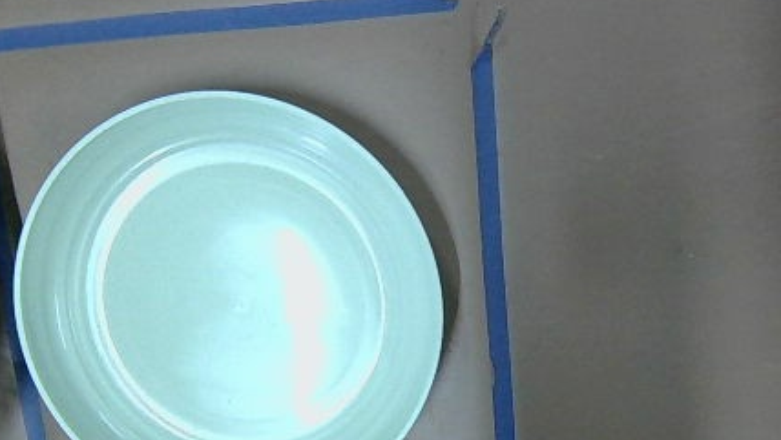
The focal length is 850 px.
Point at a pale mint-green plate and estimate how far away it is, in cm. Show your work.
Location: (229, 287)
Edges: (15, 303), (440, 303)
Apparent size = 440 - 15 = 425 px
Actual size ≈ 19.7 cm
Distance from the camera = focal length × actual size / apparent size = 850 × 19.7 / 425 = 39.4 cm
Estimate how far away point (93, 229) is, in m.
0.401
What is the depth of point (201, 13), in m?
0.388
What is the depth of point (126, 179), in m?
0.396
